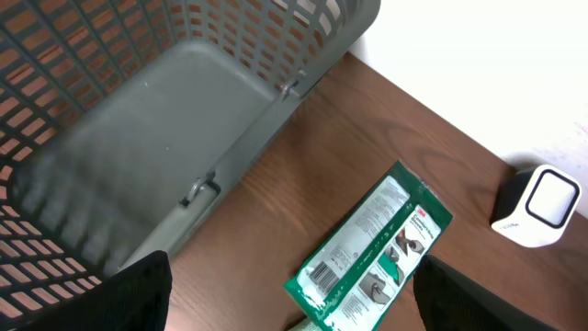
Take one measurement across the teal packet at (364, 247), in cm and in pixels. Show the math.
Physical size ≈ 13.2 cm
Endpoints: (340, 226), (404, 284)
Size in the image = sqrt((404 - 340)^2 + (284 - 226)^2) = 86 px
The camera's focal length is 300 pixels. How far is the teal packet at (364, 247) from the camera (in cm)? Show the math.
Depth = focal length * physical size / size in the image = 300 * 13.2 / 86 = 46.0 cm
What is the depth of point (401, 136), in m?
0.561
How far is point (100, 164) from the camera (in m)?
0.435
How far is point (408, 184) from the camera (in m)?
0.525
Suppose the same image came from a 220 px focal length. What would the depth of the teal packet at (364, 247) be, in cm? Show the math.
Depth = focal length * physical size / size in the image = 220 * 13.2 / 86 = 33.8 cm
